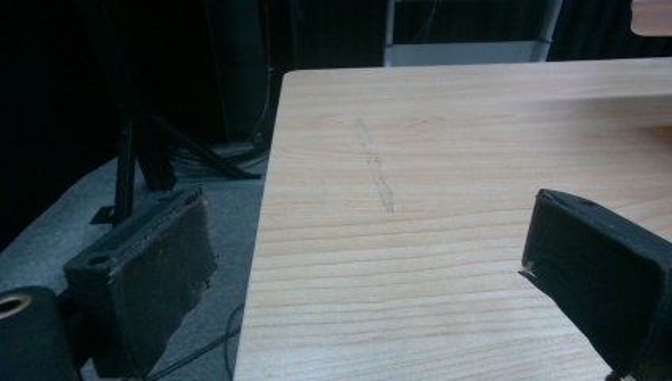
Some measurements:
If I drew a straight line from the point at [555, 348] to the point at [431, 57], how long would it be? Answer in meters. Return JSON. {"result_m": 1.063}
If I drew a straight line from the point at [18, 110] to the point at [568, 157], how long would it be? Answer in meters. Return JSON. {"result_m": 1.138}
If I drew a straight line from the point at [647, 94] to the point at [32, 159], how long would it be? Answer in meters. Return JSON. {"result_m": 1.260}
